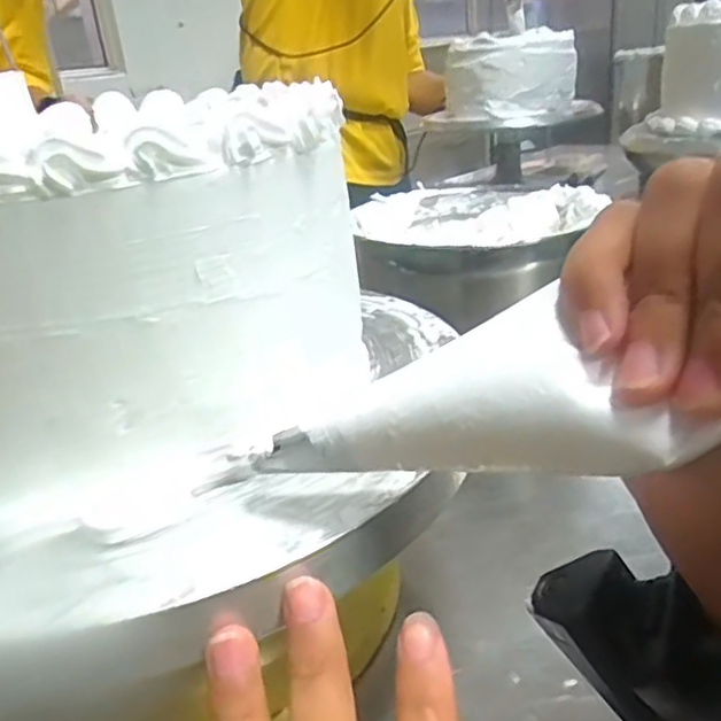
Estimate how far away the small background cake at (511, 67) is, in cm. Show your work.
Endpoints: (445, 80), (577, 67)
True span ≈ 20.7 cm
Span in pixels = √((577 − 445)² + (80 − 67)²) = 133 px
Focal length ≈ 690 px
Distance from the camera = focal length × true span ÷ span in pixels = 690 × 20.7 ÷ 133 = 107.4 cm
